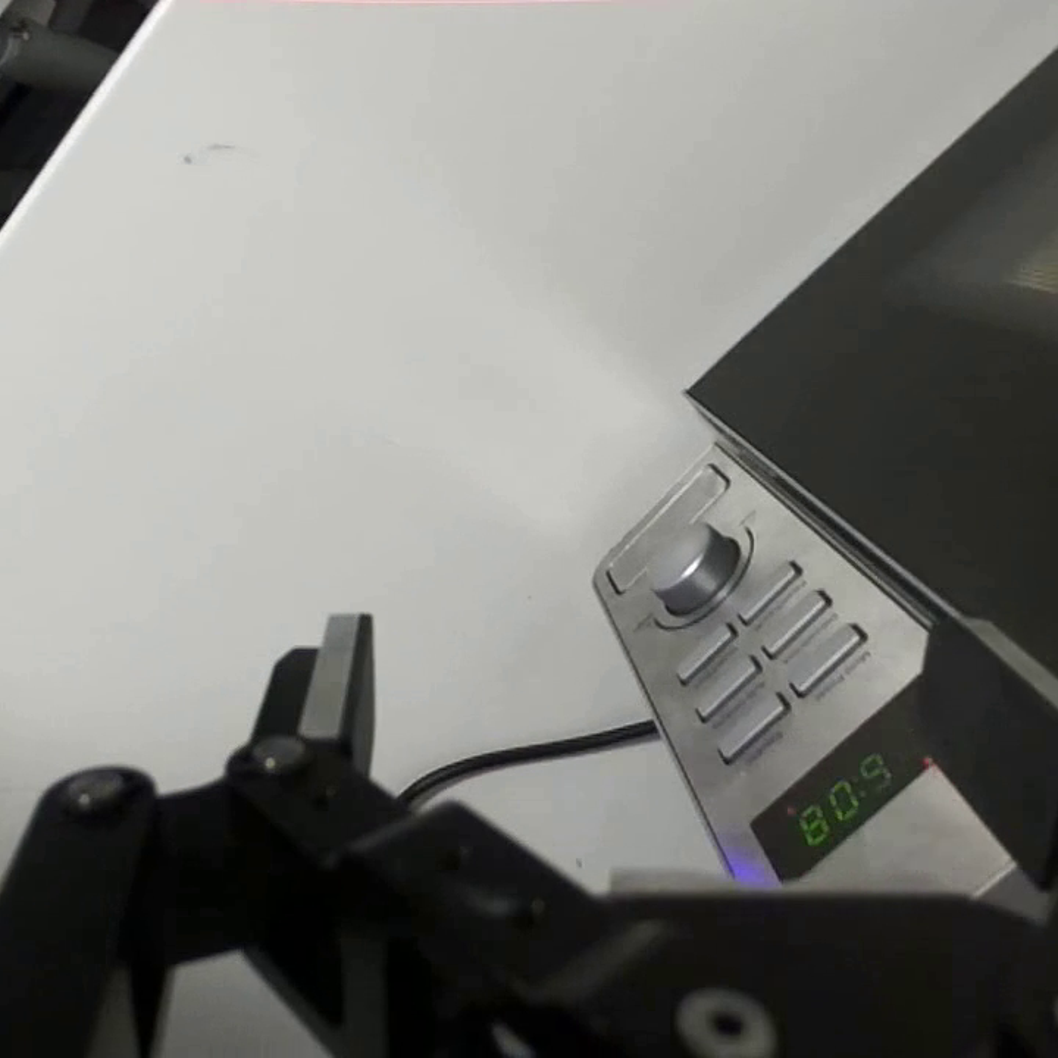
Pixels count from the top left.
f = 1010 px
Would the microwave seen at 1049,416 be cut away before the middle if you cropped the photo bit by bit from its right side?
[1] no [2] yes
[2]
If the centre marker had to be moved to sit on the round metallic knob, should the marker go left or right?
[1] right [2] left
[1]
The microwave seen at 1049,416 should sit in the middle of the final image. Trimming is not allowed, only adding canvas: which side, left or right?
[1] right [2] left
[1]
